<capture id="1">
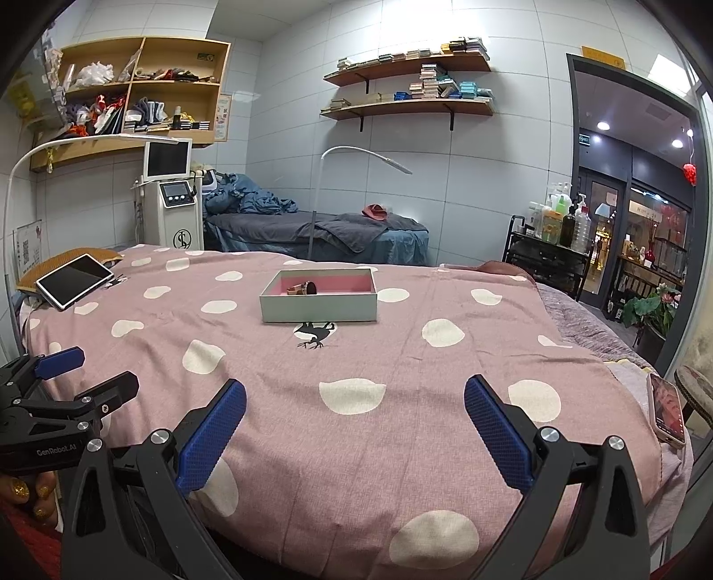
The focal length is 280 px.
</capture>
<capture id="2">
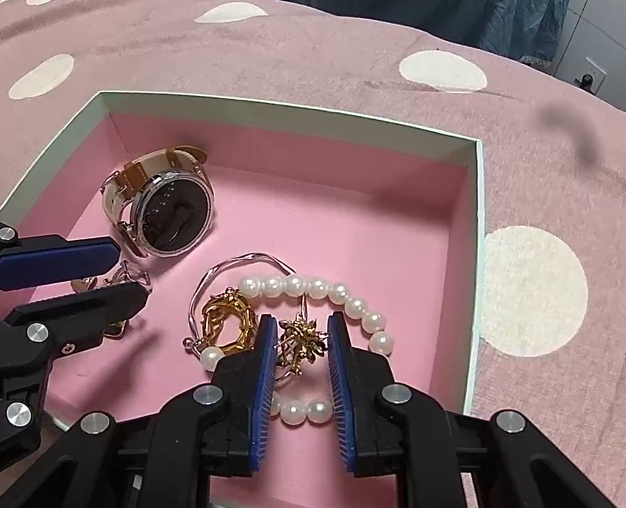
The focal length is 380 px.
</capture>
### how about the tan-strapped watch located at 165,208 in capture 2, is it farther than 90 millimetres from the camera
yes

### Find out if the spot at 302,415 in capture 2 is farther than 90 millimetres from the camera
yes

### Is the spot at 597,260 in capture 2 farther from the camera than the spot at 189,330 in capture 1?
no

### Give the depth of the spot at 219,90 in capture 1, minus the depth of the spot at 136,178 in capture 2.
1170 millimetres

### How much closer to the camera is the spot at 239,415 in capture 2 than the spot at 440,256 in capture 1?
1541 millimetres

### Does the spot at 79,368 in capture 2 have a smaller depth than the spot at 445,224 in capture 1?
yes

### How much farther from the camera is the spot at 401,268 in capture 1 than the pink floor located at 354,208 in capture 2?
539 millimetres

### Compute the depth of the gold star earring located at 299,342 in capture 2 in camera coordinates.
125 millimetres

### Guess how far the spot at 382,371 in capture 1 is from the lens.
317 millimetres

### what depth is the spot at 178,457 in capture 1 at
58 millimetres

